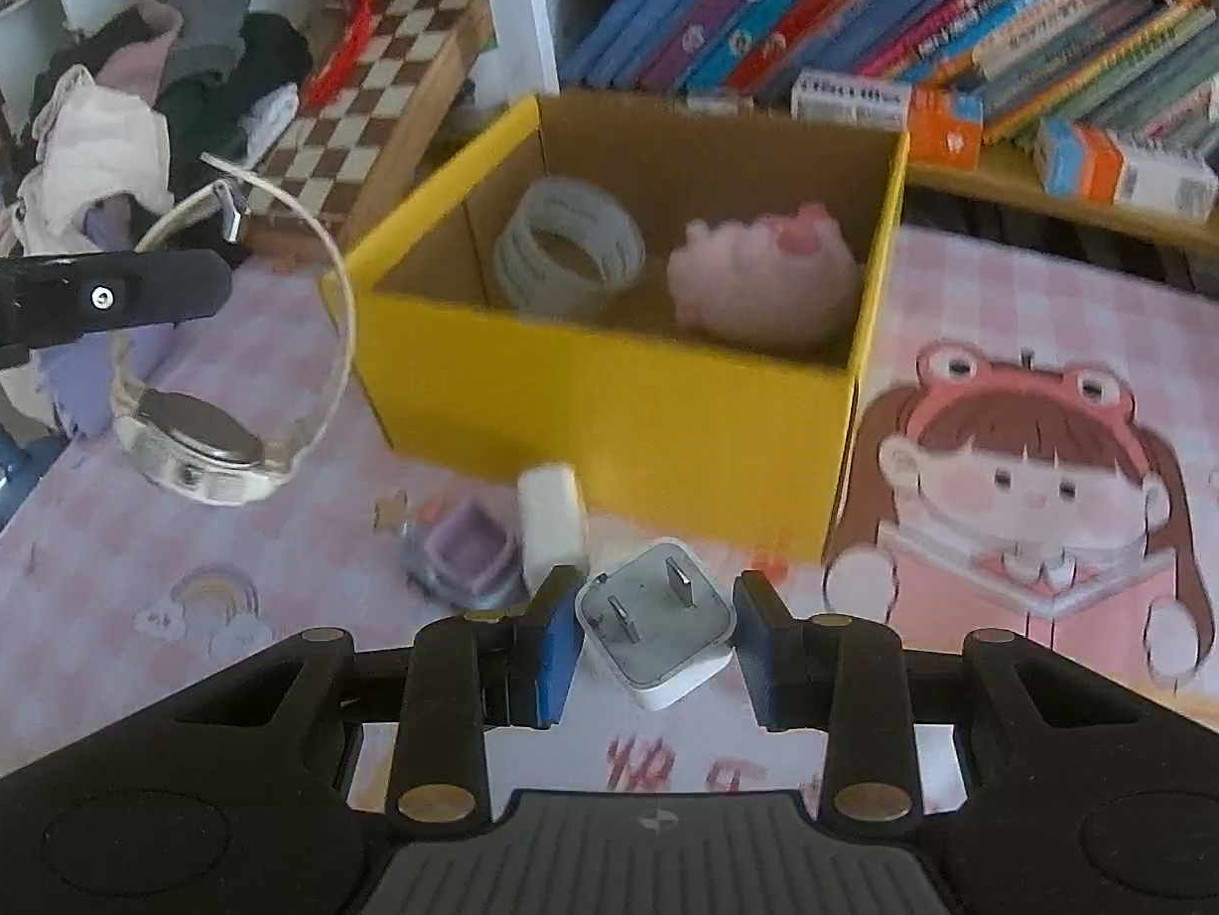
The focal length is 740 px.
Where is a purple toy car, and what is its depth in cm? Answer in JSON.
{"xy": [471, 555], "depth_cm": 30.7}
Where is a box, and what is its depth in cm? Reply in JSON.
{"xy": [609, 386], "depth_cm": 28.6}
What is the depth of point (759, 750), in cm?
27.1
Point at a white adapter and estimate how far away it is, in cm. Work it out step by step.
Position in the image: (552, 521)
Endpoints: (520, 530), (588, 524)
Size in pixels = sqrt((588 - 520)^2 + (530 - 524)^2) = 68 px
True size: about 2.9 cm
Distance from the camera = focal length * true size / size in pixels = 740 * 2.9 / 68 = 31.6 cm
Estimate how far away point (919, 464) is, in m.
0.36
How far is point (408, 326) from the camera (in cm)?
30.5
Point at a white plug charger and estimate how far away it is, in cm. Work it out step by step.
Position in the image: (659, 625)
Endpoints: (617, 565), (704, 683)
Size in pixels = sqrt((704 - 617)^2 + (683 - 565)^2) = 147 px
True size: about 2.7 cm
Distance from the camera = focal length * true size / size in pixels = 740 * 2.7 / 147 = 13.6 cm
